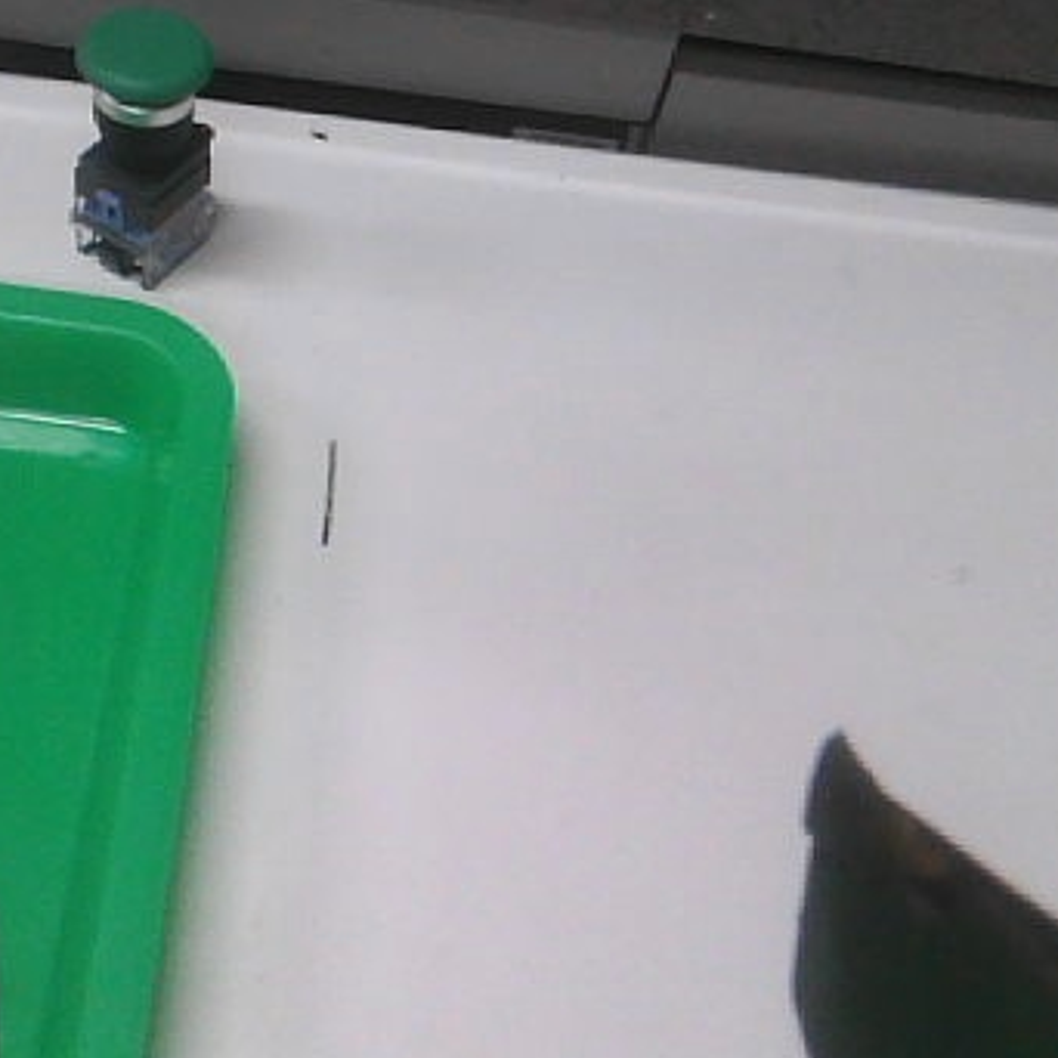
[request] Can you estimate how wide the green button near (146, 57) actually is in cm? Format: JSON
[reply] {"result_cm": 3.6}
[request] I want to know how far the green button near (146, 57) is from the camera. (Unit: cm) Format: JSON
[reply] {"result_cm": 42.6}
